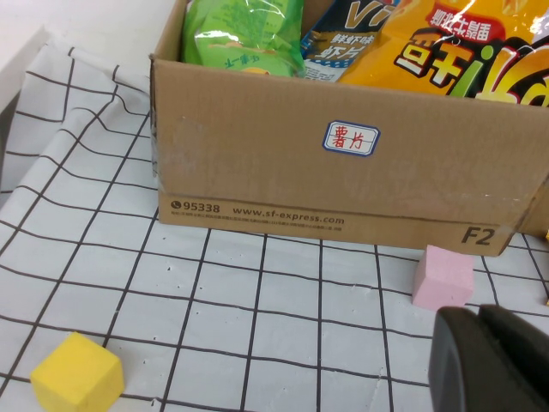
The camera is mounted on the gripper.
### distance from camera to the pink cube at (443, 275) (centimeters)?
approx. 41 centimeters

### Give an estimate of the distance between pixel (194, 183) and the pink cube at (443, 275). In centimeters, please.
approx. 21 centimeters

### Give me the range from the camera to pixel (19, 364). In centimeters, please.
approx. 34 centimeters

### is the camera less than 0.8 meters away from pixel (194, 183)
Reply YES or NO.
YES

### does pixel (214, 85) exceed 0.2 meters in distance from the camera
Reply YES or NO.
YES

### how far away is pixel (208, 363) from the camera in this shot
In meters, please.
approx. 0.36 meters

